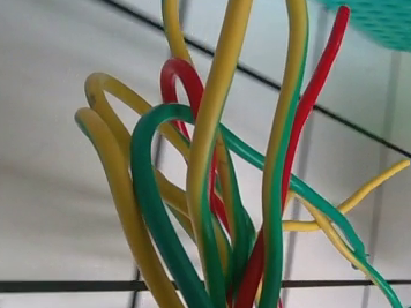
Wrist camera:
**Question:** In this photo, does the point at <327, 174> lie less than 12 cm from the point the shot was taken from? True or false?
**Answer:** false

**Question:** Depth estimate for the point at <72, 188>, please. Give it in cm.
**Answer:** approx. 15.6 cm

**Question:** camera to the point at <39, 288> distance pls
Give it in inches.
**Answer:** approx. 5.8 in

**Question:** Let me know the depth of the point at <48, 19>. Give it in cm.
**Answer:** approx. 14.9 cm

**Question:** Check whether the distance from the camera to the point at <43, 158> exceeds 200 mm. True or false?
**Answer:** false

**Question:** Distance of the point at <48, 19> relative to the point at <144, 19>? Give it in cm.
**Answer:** approx. 3.8 cm

